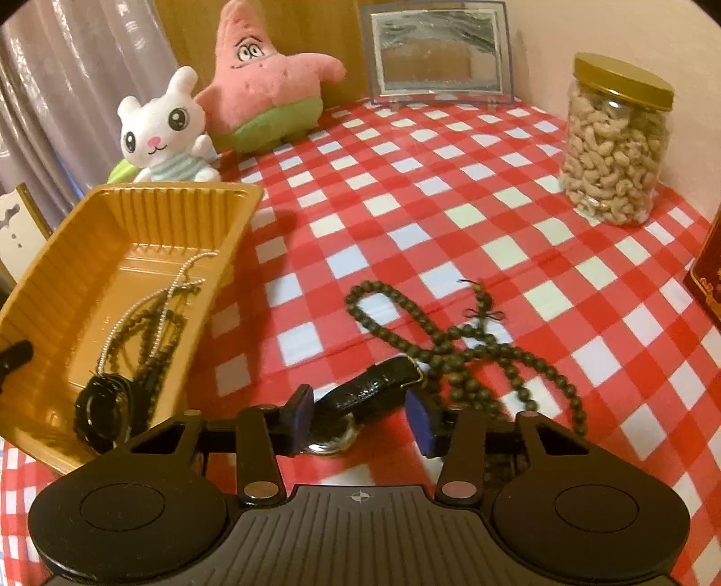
* **the spot at <109, 276>–the glossy black-strapped watch @ <360, 397> distance:** 315 mm.
* **the glossy black-strapped watch @ <360, 397> depth (from camera):** 166 mm.
* **closer to camera (the spot at <310, 449> vs the spot at <109, 276>):** The spot at <310, 449>.
* **distance from camera to the spot at <288, 232>:** 314 mm.
* **closer to viewer the spot at <602, 425> vs the spot at <495, 84>:** The spot at <602, 425>.
